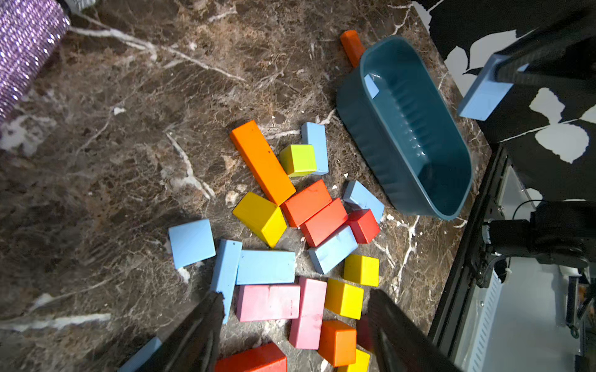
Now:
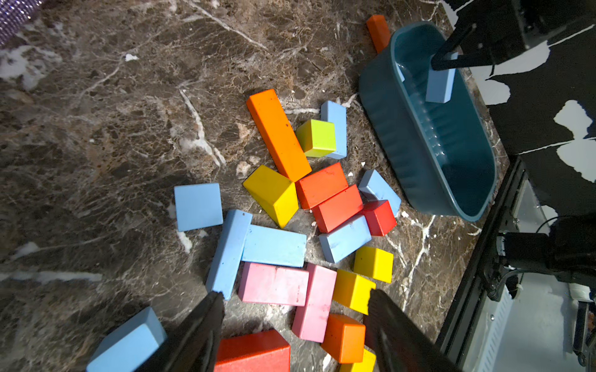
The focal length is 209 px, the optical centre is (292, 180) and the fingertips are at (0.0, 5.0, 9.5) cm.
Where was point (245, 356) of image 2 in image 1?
[247, 369]
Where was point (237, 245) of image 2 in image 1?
[231, 271]
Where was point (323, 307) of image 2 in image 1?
[316, 316]
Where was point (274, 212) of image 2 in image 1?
[263, 236]
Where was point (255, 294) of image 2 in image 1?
[251, 314]
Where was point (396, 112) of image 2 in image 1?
[371, 125]
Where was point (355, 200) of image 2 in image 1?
[340, 212]
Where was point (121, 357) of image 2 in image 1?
out of view
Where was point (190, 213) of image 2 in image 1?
[183, 248]
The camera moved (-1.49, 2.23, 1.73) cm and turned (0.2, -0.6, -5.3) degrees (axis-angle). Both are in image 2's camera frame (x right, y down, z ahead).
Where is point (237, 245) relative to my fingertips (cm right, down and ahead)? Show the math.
Match in image 1: (231, 271)
Lens distortion: small, but non-square pixels can throw off triangulation
Depth by eye ≈ 15.8 cm
Right of the camera ≈ -4.1 cm
Down from the camera ≈ 4.6 cm
From the fingertips = (right, down, depth) − fingertips = (-4.1, 4.6, 15.8) − (0.0, 5.0, 9.5) = (-4.1, -0.4, 6.3) cm
Between the fingers? no
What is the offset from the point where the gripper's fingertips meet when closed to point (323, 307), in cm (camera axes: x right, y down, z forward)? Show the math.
Match in image 1: (316, 316)
Lens distortion: small
Without the rotation = (316, 316) rotated by (-0.2, 0.6, 5.3) degrees = (306, 319)
Parallax in x = 306 − 323 = -17 px
Pixels from centre = 306 − 292 = 14 px
Depth = (focal length × move right − pixels from centre × move ahead) / parallax = (209 × (-1.49) − 14 × 1.73) / (-17) = (-311.41 − 24.22) / (-17) = -335.63 / (-17) = 19.7 cm
Right of the camera ≈ 2.9 cm
Down from the camera ≈ 11.2 cm
From the fingertips = (right, down, depth) − fingertips = (2.9, 11.2, 19.7) − (0.0, 5.0, 9.5) = (2.9, 6.2, 10.2) cm
Between the fingers? no
